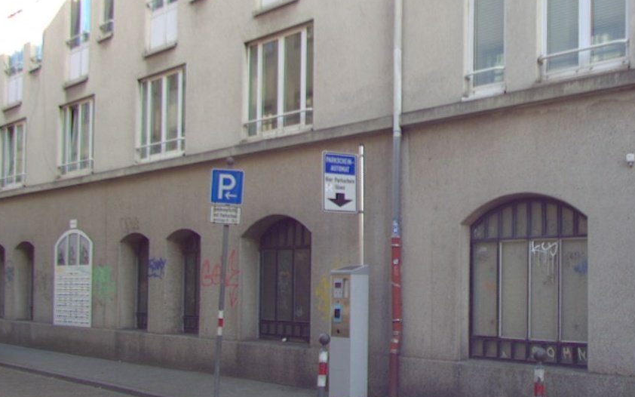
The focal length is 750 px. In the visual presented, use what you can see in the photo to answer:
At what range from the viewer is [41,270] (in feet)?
58.1

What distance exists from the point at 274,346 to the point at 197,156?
3.48 m

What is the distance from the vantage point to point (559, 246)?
799 cm

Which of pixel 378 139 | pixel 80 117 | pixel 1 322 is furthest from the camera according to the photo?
pixel 1 322

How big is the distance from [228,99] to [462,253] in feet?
17.6

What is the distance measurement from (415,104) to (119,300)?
8084 mm

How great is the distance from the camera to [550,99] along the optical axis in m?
7.88

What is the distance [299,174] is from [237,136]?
1.65 m

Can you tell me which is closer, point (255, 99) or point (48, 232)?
point (255, 99)

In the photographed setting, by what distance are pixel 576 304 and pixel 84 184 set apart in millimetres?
11223

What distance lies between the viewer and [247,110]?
12.4m

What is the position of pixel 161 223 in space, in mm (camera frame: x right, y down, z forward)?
(-2705, 450, 13916)

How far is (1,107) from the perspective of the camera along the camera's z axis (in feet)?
65.8

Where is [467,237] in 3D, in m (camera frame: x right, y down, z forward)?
(1.80, 0.44, 8.87)

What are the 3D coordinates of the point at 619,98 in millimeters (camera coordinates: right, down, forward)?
(3054, -996, 7367)

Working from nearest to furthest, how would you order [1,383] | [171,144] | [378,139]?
1. [378,139]
2. [1,383]
3. [171,144]

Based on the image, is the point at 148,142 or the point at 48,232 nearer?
the point at 148,142

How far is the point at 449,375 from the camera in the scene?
865cm

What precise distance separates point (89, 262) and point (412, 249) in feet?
28.8

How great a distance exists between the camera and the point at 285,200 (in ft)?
37.1

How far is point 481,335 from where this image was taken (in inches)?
345

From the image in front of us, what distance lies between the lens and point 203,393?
11.0 m

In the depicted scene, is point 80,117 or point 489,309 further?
point 80,117
